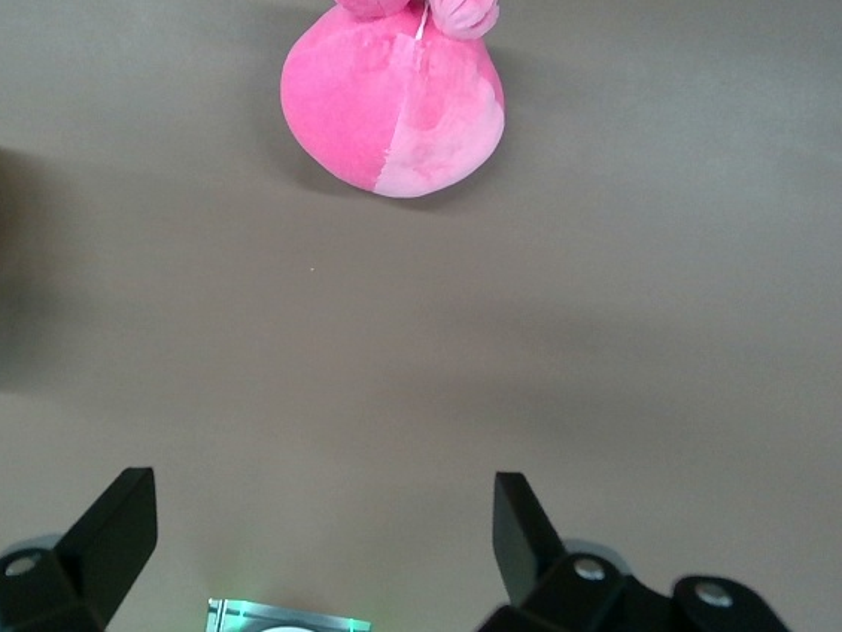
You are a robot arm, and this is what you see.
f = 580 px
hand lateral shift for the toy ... Right by 3.2 centimetres.
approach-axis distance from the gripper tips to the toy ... 27.0 centimetres.
